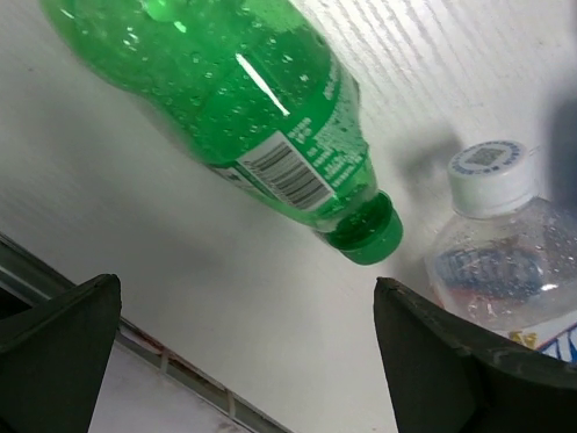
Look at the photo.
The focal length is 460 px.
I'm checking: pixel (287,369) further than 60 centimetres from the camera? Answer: nope
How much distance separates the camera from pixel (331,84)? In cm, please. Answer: 13.8 centimetres
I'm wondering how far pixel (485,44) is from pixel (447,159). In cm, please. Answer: 5.0 centimetres
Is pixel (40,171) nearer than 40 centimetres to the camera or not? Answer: yep
